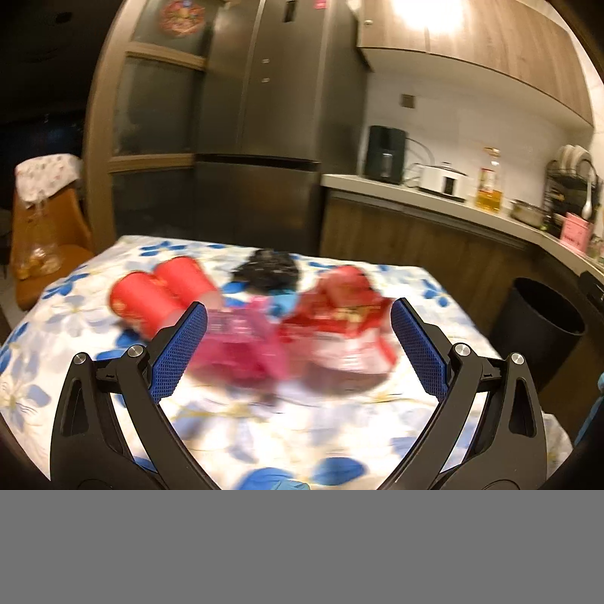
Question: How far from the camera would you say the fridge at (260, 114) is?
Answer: 85.6 cm

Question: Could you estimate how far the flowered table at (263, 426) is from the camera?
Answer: 14.3 cm

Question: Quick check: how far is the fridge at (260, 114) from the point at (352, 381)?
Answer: 96.7 cm

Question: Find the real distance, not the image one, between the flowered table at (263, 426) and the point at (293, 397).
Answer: 4.3 cm

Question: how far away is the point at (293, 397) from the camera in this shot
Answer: 17.7 cm

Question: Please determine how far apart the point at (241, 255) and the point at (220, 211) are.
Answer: 72.2 cm

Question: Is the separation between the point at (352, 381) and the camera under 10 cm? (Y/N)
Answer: N

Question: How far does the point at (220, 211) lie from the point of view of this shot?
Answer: 110.2 cm

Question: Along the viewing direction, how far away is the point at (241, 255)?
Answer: 46.0 cm

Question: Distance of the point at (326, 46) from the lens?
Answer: 65.3 cm

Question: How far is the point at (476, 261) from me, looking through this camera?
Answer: 71.4 cm

